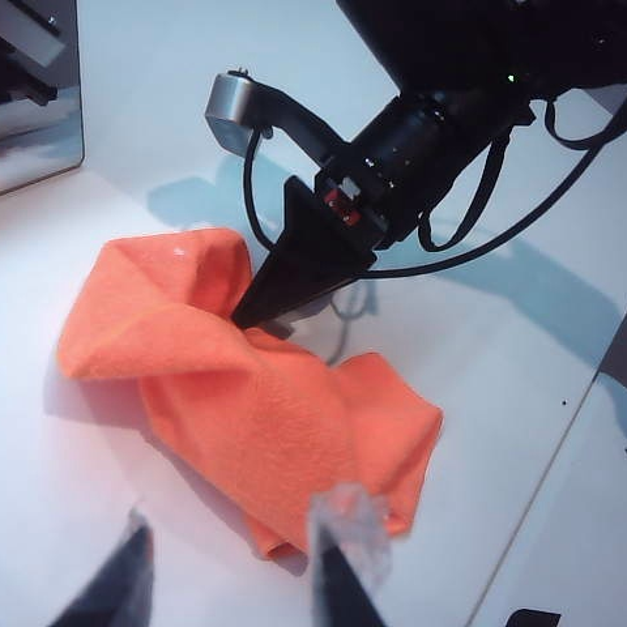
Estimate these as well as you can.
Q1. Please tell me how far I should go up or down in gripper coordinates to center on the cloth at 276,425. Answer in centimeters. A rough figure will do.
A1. down by 9

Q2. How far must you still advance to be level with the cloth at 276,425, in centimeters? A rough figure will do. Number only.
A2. 14

